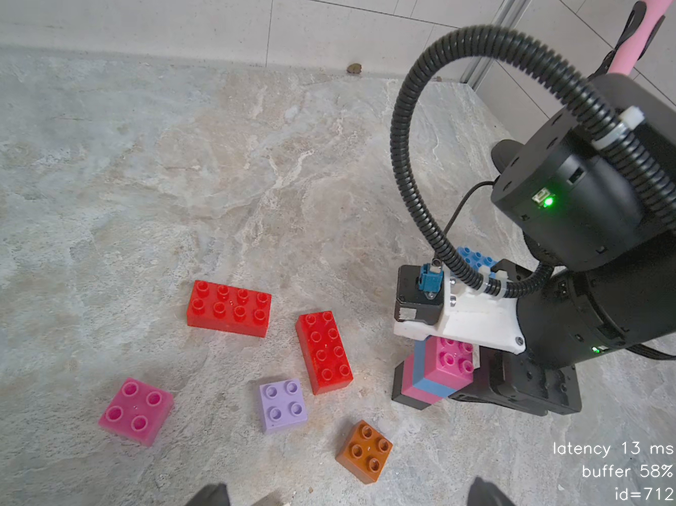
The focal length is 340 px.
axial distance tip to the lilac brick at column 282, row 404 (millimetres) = 128
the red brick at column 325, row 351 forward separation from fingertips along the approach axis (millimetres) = 172
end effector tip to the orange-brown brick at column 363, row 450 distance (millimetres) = 167
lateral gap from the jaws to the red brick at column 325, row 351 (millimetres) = 21 to the left
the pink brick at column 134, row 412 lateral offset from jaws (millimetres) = 138 to the left
